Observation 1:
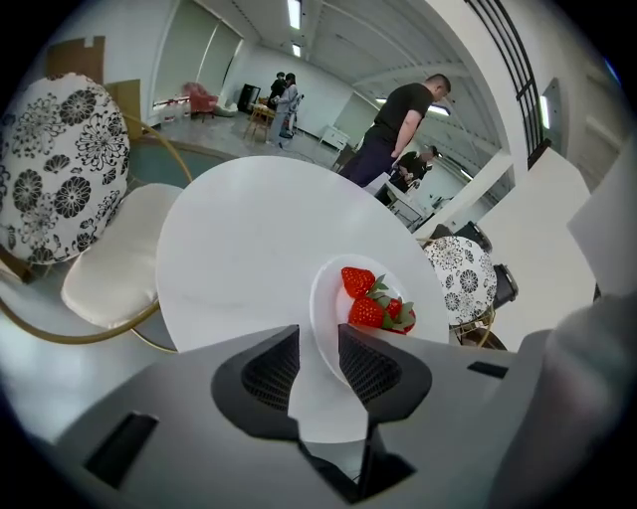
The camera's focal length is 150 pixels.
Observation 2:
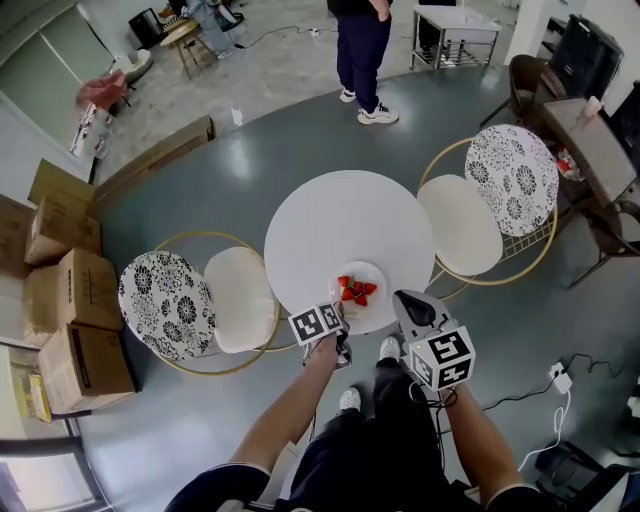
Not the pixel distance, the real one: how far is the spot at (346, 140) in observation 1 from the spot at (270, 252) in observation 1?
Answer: approximately 6.17 metres
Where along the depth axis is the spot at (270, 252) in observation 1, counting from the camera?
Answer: approximately 0.15 metres
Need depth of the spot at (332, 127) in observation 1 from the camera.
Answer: approximately 4.31 metres
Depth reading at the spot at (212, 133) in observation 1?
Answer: approximately 1.96 metres
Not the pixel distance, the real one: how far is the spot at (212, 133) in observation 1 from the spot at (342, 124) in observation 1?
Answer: approximately 4.33 metres
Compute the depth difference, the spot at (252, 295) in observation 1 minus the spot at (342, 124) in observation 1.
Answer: approximately -4.21 metres
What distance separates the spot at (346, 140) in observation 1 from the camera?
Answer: approximately 4.67 metres
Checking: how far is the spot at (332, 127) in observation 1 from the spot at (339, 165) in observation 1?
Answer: approximately 2.43 metres
